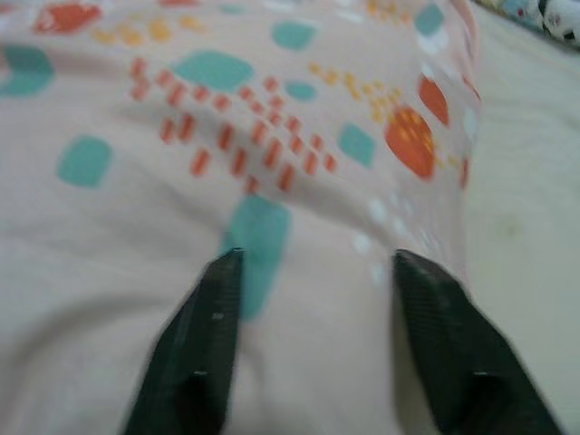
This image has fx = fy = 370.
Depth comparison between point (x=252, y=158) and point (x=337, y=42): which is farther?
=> Point (x=337, y=42).
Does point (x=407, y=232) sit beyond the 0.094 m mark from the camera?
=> Yes.
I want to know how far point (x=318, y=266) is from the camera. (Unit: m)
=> Around 0.11 m.
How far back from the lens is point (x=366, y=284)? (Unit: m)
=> Around 0.11 m.
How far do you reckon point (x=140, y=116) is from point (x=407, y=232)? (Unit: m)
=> Around 0.10 m.
